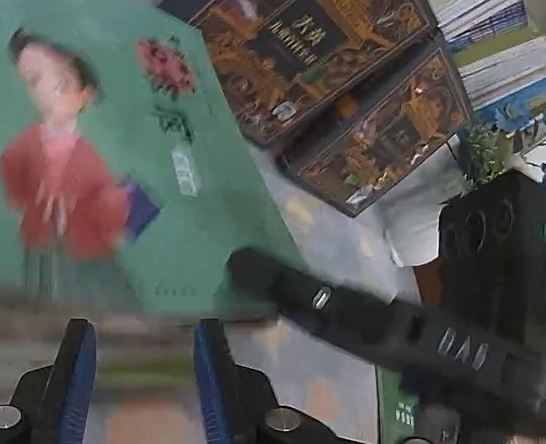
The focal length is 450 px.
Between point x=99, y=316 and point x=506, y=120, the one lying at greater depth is point x=506, y=120.
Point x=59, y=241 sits 13.4 cm from the camera.
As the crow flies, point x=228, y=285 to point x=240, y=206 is 5.0 cm.
